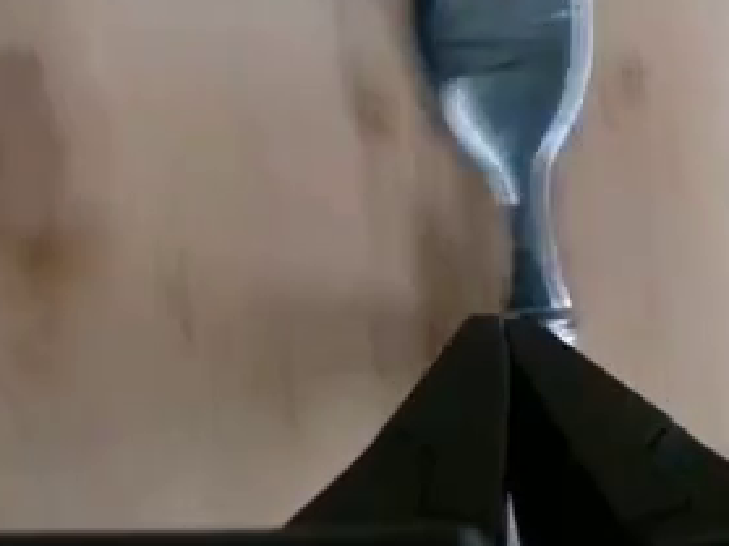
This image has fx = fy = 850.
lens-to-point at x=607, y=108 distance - 11.5 centimetres.
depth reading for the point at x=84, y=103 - 11.2 centimetres.
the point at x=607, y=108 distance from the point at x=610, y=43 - 0.9 centimetres.
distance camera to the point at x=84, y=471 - 12.0 centimetres.
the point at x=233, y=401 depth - 11.9 centimetres.
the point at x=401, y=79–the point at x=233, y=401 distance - 4.9 centimetres.
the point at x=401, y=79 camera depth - 11.3 centimetres.
